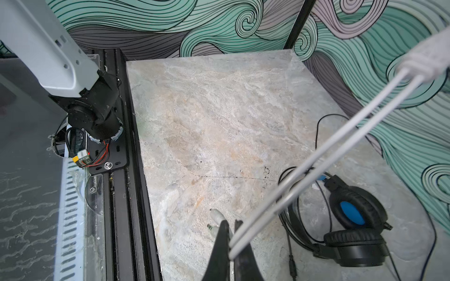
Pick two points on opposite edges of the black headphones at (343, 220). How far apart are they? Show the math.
Physical size: about 16.5 cm
Endpoints: (324, 258), (360, 188)
Size in pixels = sqrt((360 - 324)^2 + (258 - 188)^2) = 79 px
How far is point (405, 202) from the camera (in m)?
0.467
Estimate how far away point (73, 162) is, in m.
0.341
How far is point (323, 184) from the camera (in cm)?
44.1
